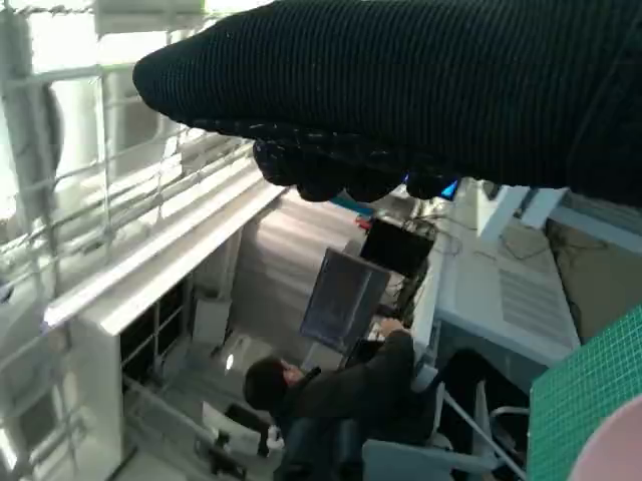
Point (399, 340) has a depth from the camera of 1.44 m.
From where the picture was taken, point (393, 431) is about 1.34 m away.
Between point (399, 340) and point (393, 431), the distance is 0.30 m.
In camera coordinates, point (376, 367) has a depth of 1.36 m.
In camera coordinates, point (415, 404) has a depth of 1.40 m.
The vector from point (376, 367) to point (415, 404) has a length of 0.21 m.
